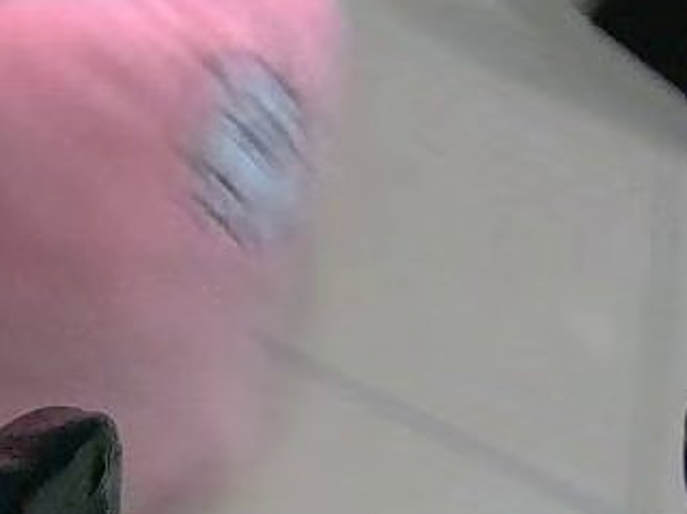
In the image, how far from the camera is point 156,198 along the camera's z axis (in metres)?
0.387

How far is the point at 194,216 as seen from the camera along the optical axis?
1.330ft

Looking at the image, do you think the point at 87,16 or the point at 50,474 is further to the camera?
the point at 87,16

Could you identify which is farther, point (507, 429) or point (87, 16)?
point (507, 429)

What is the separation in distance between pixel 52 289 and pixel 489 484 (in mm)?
449

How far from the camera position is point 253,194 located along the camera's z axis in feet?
1.391

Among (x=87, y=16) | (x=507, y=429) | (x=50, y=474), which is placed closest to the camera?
(x=50, y=474)

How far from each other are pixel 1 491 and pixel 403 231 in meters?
0.826

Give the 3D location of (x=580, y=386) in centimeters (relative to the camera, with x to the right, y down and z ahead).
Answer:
(22.4, 12.4, 82.4)

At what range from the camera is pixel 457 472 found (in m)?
0.711

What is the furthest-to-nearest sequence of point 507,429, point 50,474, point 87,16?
point 507,429, point 87,16, point 50,474

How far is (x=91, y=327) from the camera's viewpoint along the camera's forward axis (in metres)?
0.402

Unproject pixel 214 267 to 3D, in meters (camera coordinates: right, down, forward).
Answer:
(-0.064, 0.006, 0.431)

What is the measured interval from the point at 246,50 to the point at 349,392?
404 millimetres

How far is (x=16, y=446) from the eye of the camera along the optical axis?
3.25 inches

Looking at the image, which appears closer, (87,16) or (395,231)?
(87,16)

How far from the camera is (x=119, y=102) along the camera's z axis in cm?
35.9

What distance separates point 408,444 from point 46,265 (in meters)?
0.417

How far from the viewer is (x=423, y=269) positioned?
34.04 inches

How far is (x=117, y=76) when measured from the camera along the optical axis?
0.356m

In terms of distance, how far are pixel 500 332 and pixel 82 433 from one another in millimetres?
769

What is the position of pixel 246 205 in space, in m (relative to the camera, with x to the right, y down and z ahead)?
(-0.047, -0.024, 0.425)

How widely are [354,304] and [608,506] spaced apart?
0.285 meters
